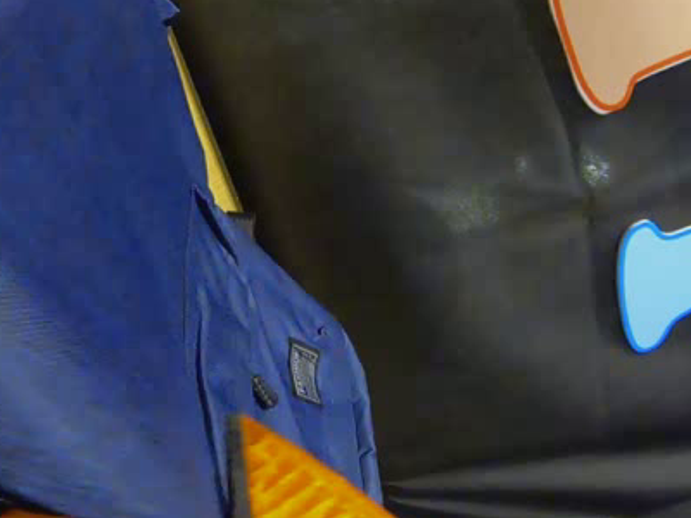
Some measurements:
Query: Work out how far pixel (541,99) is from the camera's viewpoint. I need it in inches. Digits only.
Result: 18.5
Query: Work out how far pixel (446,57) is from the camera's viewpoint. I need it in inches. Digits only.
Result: 18.3
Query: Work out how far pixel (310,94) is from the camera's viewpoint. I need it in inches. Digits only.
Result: 19.5
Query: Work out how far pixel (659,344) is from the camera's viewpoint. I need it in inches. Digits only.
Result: 22.1
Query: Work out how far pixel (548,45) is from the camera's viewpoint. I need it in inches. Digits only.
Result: 17.7
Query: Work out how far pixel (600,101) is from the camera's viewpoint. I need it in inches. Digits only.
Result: 18.3
